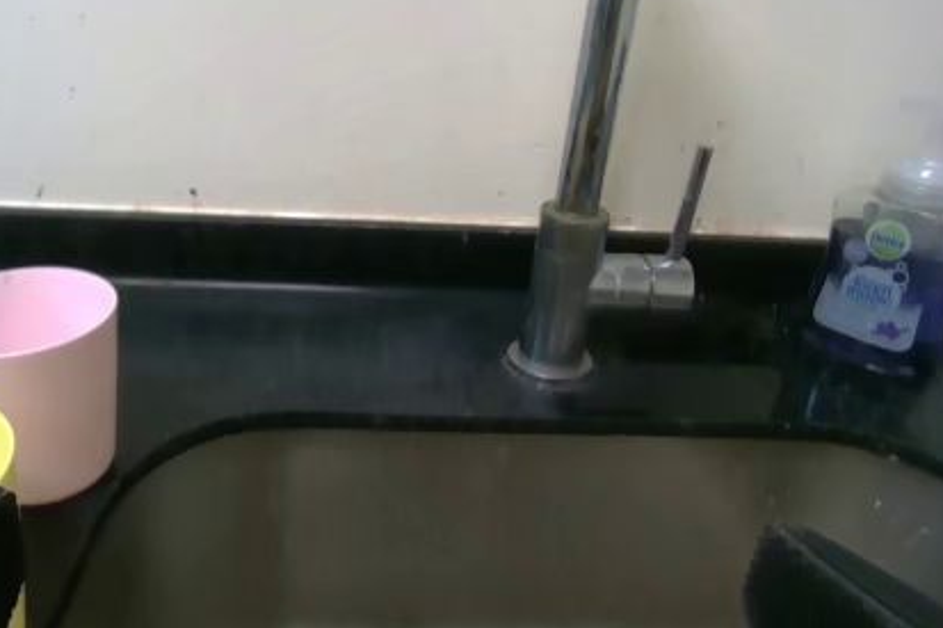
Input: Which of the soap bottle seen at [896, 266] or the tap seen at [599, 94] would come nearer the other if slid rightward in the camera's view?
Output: The tap.
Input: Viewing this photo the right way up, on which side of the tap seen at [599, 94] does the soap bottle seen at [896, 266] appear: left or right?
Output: Right.
